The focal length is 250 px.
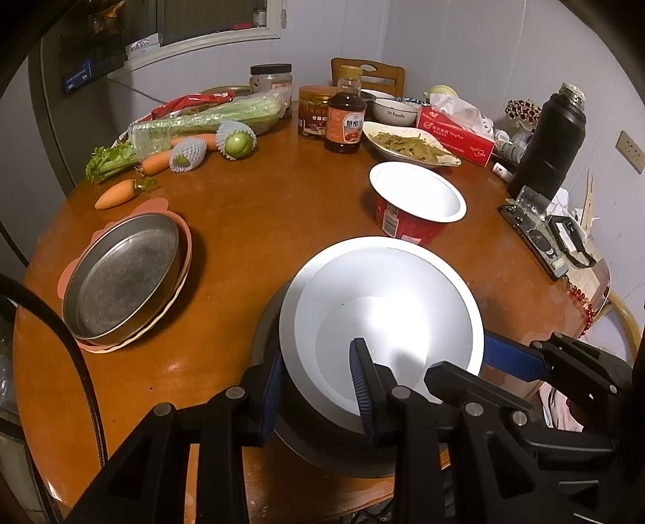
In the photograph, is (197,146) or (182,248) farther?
(197,146)

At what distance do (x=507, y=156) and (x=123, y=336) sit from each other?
2.527 ft

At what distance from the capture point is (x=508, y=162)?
0.44 m

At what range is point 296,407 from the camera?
11.7 centimetres

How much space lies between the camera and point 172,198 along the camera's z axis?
0.28 m

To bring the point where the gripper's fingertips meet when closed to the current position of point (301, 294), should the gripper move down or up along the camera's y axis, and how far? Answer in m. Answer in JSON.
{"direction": "up", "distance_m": 0.029}

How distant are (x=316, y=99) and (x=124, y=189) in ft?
1.12

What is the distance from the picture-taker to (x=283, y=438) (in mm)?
107

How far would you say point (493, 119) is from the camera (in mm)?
620

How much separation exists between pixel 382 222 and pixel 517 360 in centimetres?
19.2

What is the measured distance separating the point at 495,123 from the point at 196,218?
3.427 feet

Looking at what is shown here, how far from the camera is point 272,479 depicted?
4.85 inches

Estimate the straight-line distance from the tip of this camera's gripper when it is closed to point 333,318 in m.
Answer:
0.03

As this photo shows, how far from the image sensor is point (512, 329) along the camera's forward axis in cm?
20.0

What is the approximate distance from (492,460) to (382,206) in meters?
0.23

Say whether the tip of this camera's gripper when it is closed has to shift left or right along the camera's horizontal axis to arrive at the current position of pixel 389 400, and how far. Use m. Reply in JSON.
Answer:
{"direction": "right", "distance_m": 0.023}

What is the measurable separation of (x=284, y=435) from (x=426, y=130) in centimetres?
56.2

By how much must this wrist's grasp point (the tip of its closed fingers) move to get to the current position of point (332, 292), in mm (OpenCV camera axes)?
(7, -28, 16)

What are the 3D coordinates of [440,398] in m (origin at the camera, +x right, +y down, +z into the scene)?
(0.055, 0.053, 0.094)

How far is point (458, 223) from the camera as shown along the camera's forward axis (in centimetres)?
28.9

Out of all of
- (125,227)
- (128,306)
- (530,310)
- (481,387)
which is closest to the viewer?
(481,387)

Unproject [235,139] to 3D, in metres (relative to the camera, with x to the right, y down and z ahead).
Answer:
(-0.125, -0.210, 0.306)

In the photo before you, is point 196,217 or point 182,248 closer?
point 182,248

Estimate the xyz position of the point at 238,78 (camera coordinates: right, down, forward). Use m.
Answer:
(-0.427, -1.068, 0.916)

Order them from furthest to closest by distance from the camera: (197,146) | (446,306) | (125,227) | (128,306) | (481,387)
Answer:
(197,146) → (125,227) → (128,306) → (446,306) → (481,387)

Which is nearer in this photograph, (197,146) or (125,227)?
(125,227)

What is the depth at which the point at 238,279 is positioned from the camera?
0.701 feet
